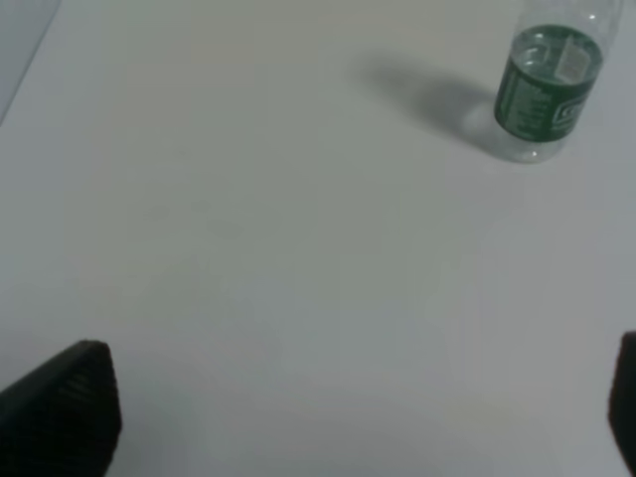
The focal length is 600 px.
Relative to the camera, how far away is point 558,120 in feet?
1.343

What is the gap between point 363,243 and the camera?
1.343 feet

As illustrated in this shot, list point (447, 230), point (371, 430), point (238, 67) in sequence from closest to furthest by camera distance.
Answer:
point (371, 430)
point (447, 230)
point (238, 67)

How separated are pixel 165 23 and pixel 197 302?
12.07 inches

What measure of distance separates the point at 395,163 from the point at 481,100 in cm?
10.0

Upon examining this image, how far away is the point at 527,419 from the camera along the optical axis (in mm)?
333

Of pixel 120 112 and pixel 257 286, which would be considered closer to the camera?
pixel 257 286

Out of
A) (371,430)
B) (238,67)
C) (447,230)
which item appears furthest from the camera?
(238,67)

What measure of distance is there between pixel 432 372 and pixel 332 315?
2.71 inches

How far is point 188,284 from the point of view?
391 mm

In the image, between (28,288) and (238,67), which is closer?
(28,288)

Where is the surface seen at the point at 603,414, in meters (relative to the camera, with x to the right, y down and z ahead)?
(0.157, 0.099, 0.334)

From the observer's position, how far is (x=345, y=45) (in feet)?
1.764

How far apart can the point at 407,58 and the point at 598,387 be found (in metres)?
0.310

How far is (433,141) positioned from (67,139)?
0.285 m

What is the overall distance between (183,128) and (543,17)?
271 millimetres

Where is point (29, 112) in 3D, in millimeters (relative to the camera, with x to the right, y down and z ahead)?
(-234, -100, 497)

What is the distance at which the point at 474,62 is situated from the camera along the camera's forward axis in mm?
520

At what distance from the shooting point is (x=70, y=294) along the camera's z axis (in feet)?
1.270

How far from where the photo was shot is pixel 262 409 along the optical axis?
1.107 ft

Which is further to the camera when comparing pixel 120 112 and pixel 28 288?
pixel 120 112

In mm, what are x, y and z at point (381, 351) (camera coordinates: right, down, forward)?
(38, 69, 359)

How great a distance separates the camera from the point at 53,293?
0.388 metres
